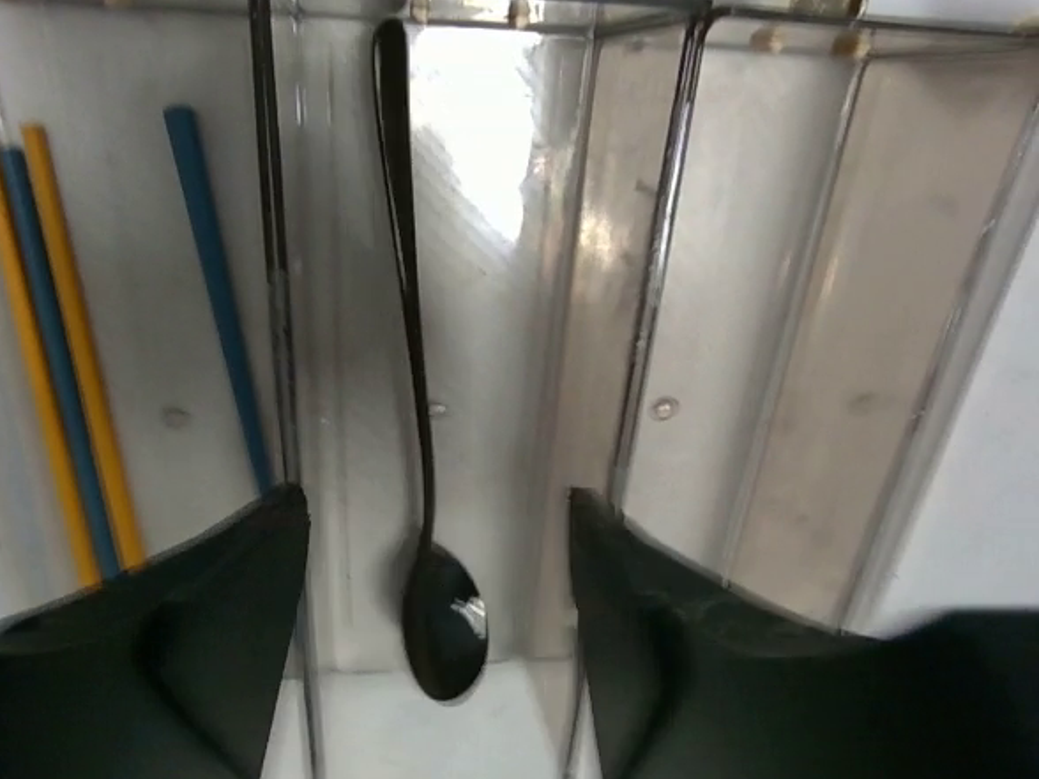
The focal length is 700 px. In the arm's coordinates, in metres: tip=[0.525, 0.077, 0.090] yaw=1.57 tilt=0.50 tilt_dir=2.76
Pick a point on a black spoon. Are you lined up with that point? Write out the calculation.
Black spoon: pixel (417, 417)
Going straight down, the gripper lands at: (398, 382)
Error right in the image: about 0.005 m
Error up in the image: about -0.012 m
Image right, in the arm's axes = (cos(yaw), sin(yaw)) = (cos(1.57), sin(1.57)) = (0.001, 1.000)
Image up, in the arm's axes = (-sin(yaw), cos(yaw)) = (-1.000, 0.001)
Move = error right * image right + error up * image up = 0.005 * (0.001, 1.000) + (-0.012) * (-1.000, 0.001) = (0.012, 0.005) m
New position = tip + move = (0.525, 0.077) + (0.012, 0.005) = (0.537, 0.082) m
Distance to move = sqrt(0.012^2 + 0.005^2) = 0.013 m
Lined up (within 0.02 m)? 0.013 < 0.02, so yes
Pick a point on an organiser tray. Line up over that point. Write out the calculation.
Organiser tray: pixel (672, 258)
Going straight down, the gripper lands at: (398, 382)
Error right in the image: about 0.084 m
Error up in the image: about 0.035 m
Image right, in the arm's axes = (cos(yaw), sin(yaw)) = (cos(1.57), sin(1.57)) = (0.001, 1.000)
Image up, in the arm's axes = (-sin(yaw), cos(yaw)) = (-1.000, 0.001)
Move = error right * image right + error up * image up = 0.084 * (0.001, 1.000) + 0.035 * (-1.000, 0.001) = (-0.035, 0.084) m
New position = tip + move = (0.525, 0.077) + (-0.035, 0.084) = (0.490, 0.161) m
Distance to move = sqrt((-0.035)^2 + 0.084^2) = 0.091 m
Already lined up (within 0.02 m)? 0.091 >= 0.02, so no
